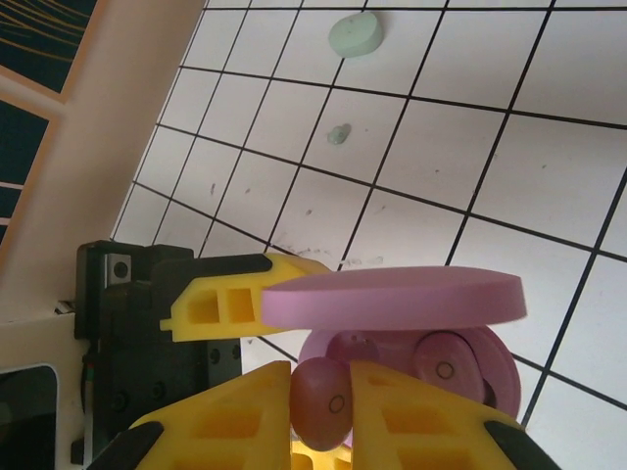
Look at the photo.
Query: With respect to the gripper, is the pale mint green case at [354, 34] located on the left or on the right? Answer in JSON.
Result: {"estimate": "right"}
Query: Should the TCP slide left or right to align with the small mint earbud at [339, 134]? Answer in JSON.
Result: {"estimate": "right"}
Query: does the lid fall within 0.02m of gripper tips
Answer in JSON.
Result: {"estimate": false}
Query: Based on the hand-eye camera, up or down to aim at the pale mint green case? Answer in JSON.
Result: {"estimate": "up"}
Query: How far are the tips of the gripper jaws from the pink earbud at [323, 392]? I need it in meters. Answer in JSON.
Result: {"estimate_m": 0.010}
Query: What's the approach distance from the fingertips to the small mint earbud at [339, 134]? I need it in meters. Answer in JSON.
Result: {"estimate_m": 0.364}
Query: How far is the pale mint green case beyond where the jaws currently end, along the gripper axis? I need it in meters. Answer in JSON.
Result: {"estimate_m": 0.410}
